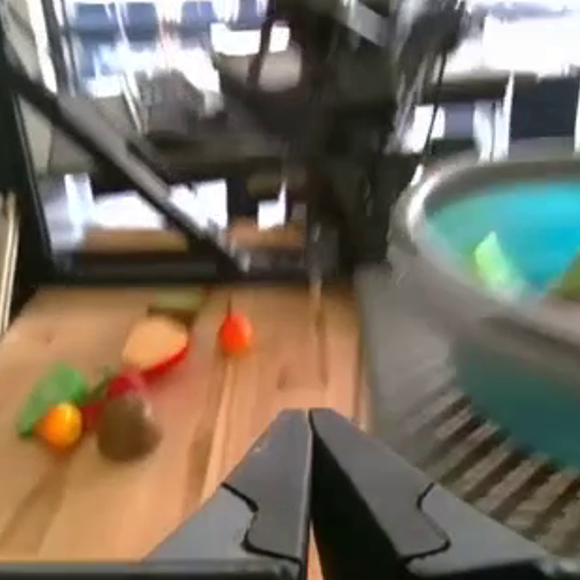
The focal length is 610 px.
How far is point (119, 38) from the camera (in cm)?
339.2
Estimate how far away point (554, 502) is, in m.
0.22
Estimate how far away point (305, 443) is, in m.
0.09
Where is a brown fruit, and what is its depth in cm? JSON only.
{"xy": [126, 430], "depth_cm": 43.9}
